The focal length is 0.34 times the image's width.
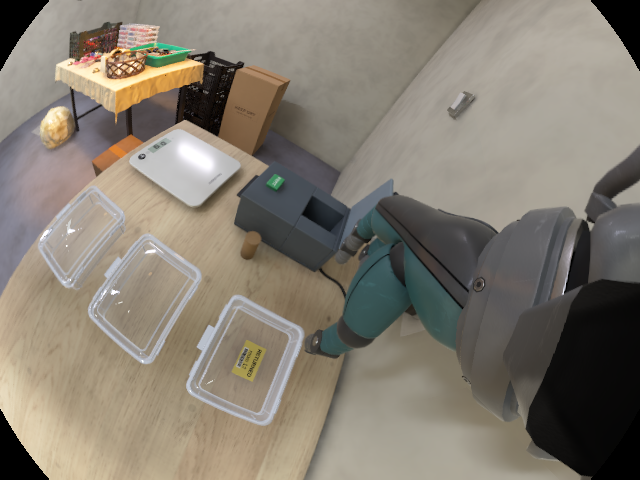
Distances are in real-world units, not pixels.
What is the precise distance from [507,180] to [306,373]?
41.2 centimetres

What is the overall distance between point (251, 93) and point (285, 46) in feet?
2.40

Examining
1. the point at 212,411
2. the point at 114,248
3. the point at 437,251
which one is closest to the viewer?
the point at 437,251

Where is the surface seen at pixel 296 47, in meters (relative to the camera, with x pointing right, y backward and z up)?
(-0.213, -1.422, 1.743)

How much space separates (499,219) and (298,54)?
213.3cm

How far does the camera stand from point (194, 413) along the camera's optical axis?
19.5 centimetres

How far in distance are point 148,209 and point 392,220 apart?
40.9 cm

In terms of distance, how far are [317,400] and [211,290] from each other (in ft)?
0.80

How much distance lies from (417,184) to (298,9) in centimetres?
203.8

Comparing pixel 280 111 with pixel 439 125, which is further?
pixel 280 111

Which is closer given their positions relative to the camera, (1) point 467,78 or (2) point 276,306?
(2) point 276,306

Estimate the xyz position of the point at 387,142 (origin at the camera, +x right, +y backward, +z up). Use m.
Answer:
(0.348, -1.009, 0.502)

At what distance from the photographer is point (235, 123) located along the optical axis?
1.51m

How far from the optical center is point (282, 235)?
360 mm

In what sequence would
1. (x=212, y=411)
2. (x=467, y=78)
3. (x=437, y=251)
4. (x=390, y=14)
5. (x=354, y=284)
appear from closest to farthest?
(x=437, y=251) → (x=354, y=284) → (x=212, y=411) → (x=467, y=78) → (x=390, y=14)

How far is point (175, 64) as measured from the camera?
81.6 centimetres

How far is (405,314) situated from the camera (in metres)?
0.28

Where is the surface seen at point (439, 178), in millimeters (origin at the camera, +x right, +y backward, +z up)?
(243, -386, 125)

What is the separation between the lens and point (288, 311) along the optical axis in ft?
1.15

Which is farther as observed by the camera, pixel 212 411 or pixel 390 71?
pixel 390 71

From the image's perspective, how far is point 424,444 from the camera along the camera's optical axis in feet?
0.41

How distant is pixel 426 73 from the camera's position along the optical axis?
3.423 feet

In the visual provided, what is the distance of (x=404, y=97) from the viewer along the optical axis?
1.30 meters
